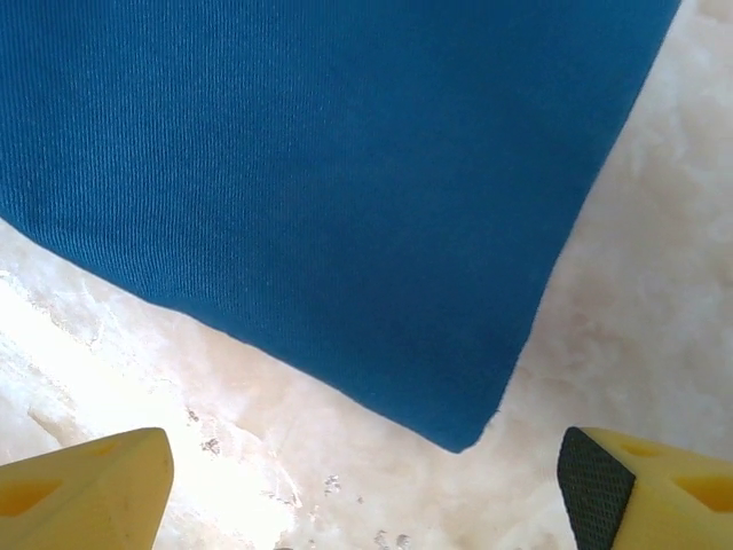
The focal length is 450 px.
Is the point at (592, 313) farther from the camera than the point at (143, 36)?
yep
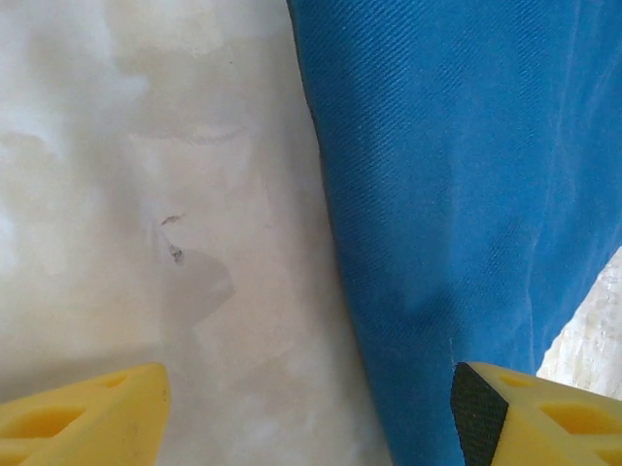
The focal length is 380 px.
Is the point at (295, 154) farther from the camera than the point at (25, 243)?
yep
